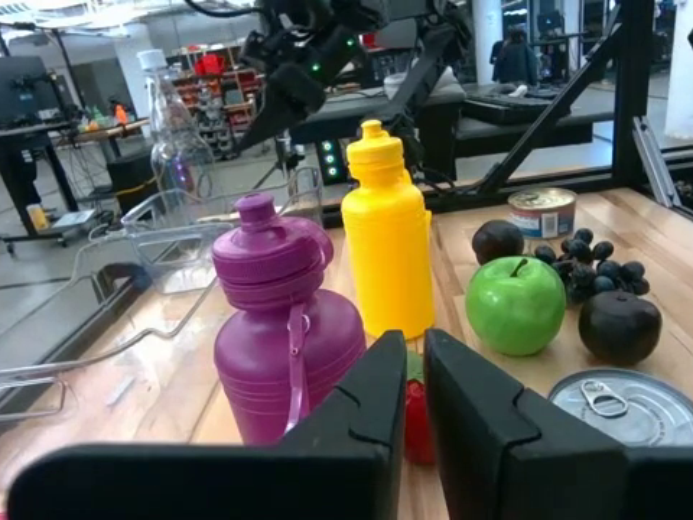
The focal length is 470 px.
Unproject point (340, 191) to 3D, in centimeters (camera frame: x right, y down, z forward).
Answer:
(-1.2, -13.6, 93.6)

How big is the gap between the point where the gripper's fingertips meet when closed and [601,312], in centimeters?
29.3

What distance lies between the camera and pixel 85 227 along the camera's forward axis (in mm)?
4558

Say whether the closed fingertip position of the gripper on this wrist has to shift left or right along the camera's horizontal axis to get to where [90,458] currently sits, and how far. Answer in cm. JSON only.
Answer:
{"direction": "left", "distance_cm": 3.5}

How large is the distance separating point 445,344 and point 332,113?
1045mm

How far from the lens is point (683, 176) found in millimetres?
704

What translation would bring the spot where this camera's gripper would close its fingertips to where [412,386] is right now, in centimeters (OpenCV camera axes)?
(2.4, 5.6, 17.1)

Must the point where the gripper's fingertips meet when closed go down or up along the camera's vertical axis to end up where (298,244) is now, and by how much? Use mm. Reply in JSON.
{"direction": "up", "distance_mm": 26}

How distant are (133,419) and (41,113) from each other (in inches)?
180.44

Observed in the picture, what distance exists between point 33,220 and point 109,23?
2036 mm

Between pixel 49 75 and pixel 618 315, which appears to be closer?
pixel 618 315

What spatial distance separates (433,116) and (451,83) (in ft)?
0.32

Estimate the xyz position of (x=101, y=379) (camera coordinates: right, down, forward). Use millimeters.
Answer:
(-238, 117, 466)

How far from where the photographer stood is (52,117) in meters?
4.13

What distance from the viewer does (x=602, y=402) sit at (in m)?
0.28

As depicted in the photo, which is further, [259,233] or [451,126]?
[451,126]

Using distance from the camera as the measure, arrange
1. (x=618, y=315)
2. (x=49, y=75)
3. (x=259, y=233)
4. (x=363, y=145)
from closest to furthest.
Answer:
(x=259, y=233) → (x=618, y=315) → (x=363, y=145) → (x=49, y=75)

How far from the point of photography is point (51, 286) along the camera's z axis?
11.120 feet

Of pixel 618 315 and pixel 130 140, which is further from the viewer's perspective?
pixel 130 140

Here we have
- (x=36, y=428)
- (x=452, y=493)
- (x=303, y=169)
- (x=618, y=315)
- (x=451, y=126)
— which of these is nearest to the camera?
(x=452, y=493)

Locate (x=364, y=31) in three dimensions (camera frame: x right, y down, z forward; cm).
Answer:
(2.5, -30.5, 62.2)

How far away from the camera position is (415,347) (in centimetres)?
42.1

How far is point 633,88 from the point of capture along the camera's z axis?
667mm

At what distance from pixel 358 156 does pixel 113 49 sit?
213.96 inches

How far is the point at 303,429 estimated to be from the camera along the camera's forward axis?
62 millimetres

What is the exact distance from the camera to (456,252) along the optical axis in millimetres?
603

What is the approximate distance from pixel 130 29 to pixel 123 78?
0.49 meters
